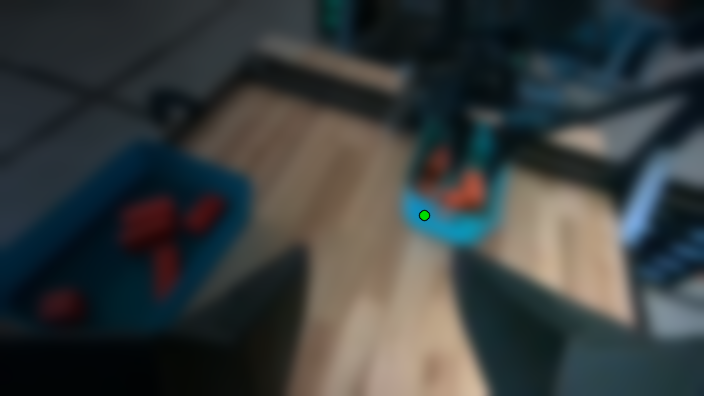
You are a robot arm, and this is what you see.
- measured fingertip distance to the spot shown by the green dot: 392 millimeters
